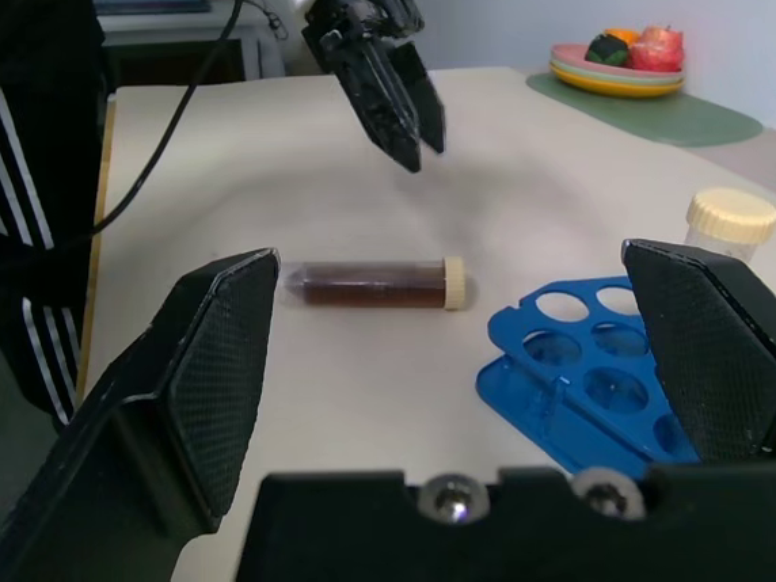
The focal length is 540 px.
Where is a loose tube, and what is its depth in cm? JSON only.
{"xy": [373, 284], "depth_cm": 31.9}
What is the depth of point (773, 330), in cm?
6.6
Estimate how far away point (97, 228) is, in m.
0.40
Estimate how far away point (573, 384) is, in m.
0.23
